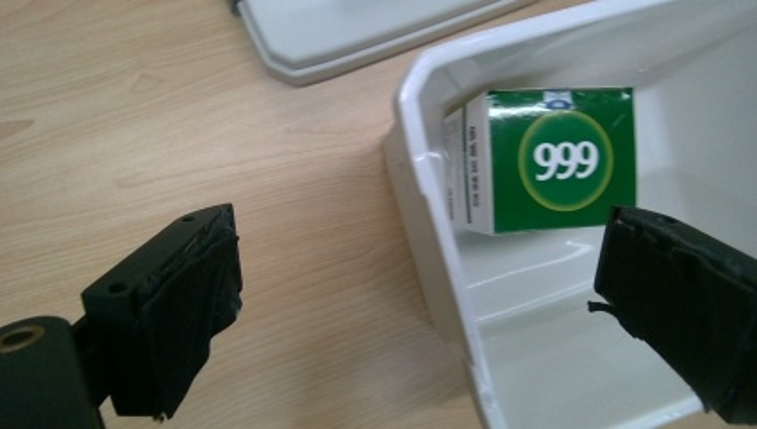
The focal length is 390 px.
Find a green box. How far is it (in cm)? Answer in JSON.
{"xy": [540, 165], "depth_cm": 20.8}
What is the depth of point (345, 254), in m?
0.275
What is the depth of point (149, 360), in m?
0.062
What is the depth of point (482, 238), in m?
0.288
